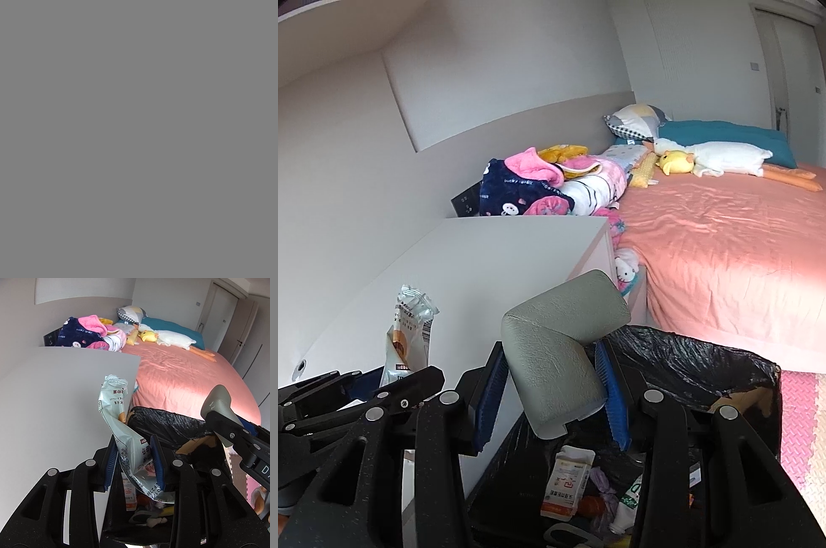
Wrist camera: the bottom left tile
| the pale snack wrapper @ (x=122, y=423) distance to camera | 10.3 cm |
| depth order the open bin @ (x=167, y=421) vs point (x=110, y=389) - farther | the open bin @ (x=167, y=421) |
